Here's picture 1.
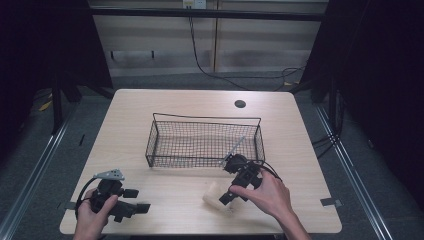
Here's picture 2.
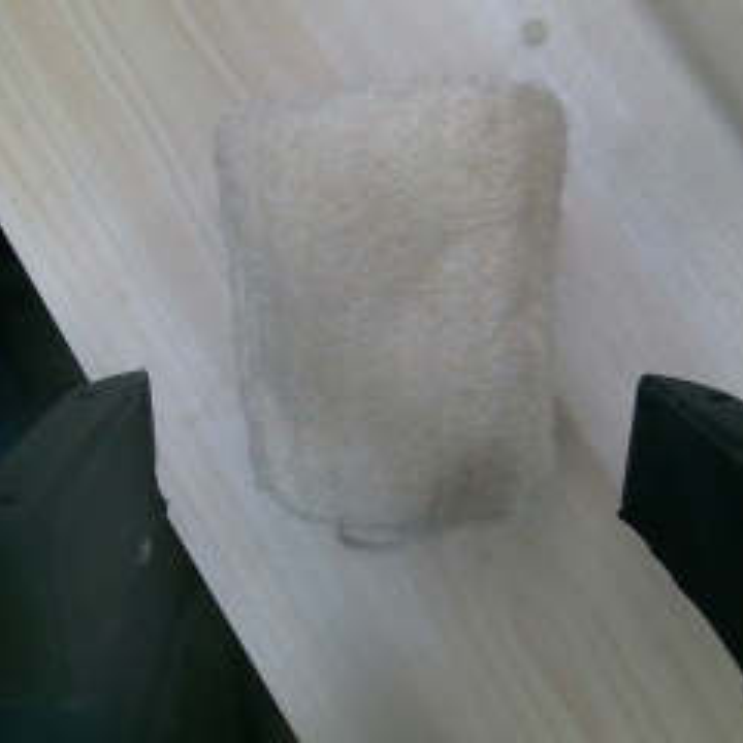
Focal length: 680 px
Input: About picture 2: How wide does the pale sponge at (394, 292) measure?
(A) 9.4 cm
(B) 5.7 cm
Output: B
